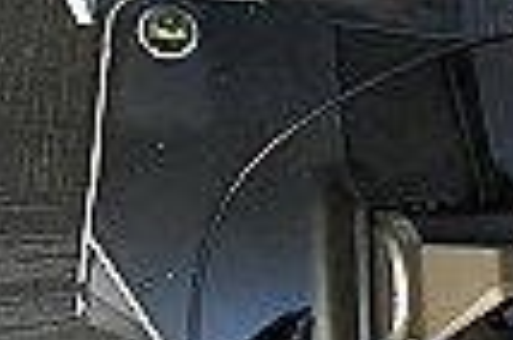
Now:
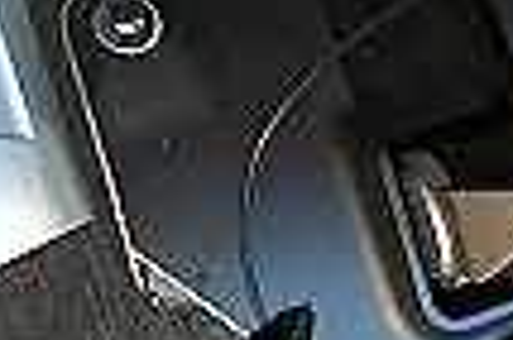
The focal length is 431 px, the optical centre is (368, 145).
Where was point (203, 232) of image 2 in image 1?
[165, 237]
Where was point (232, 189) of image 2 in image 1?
[207, 205]
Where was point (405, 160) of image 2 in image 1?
[381, 217]
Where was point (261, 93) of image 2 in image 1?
[262, 125]
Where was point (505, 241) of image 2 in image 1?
[464, 299]
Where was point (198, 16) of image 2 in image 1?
[230, 46]
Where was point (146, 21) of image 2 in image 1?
[185, 35]
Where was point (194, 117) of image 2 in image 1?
[195, 128]
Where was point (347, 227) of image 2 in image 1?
[307, 273]
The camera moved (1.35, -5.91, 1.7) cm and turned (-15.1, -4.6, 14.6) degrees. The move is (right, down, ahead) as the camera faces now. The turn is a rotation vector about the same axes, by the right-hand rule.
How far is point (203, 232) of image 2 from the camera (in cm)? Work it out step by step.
Match in image 1: (165, 237)
Lens distortion: small
With the camera's turn undone = (165, 237) rotated by (15.1, 4.6, -14.6) degrees = (225, 163)
Parallax in y = 163 - 232 = -69 px
Pixels from centre = 163 - 145 = 18 px
Depth = (focal length * move down - pixels from centre * move ahead) / parallax = (431 * (-5.91) - 18 * 1.7) / (-69) = (-2547.21 - 30.6) / (-69) = -2577.81 / (-69) = 37.4 cm
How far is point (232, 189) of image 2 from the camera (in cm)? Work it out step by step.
Match in image 1: (207, 205)
Lens distortion: small
With the camera's turn undone = (207, 205) rotated by (15.1, 4.6, -14.6) degrees = (252, 125)
Parallax in y = 125 - 189 = -64 px
Pixels from centre = 125 - 145 = -20 px
Depth = (focal length * move down - pixels from centre * move ahead) / parallax = (431 * (-5.91) - (-20) * 1.7) / (-64) = (-2547.21 - (-34)) / (-64) = -2513.21 / (-64) = 39.3 cm
